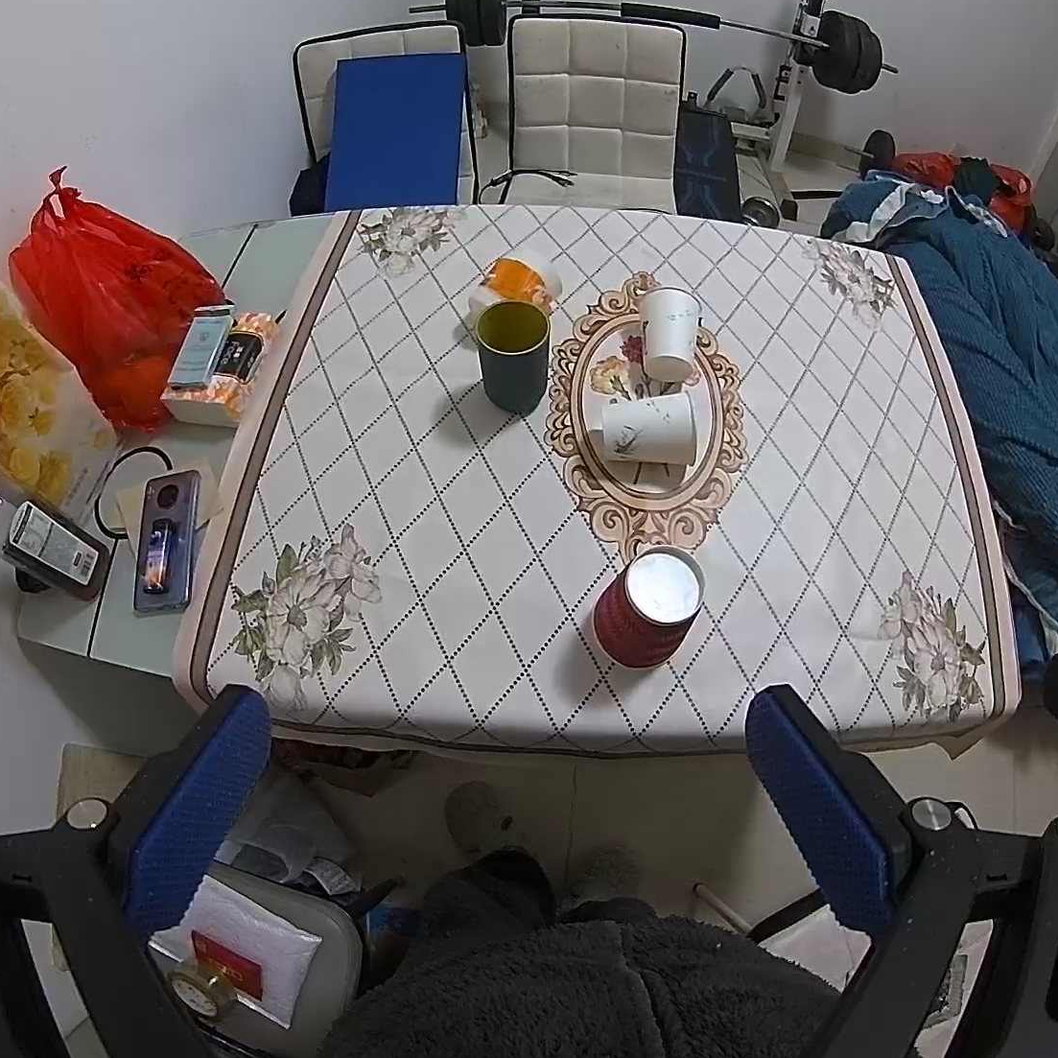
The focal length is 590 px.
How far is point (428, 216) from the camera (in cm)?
76.4
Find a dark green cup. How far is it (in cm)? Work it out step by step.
Pixel: (508, 331)
Endpoints: (512, 301), (512, 411)
Span in the image = 411 − 301 = 110 px
True span ≈ 11.1 cm
Distance = focal length × true span ÷ span in the image = 590 × 11.1 ÷ 110 = 59.5 cm
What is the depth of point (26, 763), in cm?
52.6
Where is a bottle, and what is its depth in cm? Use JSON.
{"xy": [39, 543], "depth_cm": 44.5}
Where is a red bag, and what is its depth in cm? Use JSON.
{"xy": [108, 292], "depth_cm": 52.8}
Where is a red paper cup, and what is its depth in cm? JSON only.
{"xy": [642, 617], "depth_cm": 40.8}
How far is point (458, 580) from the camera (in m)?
0.536
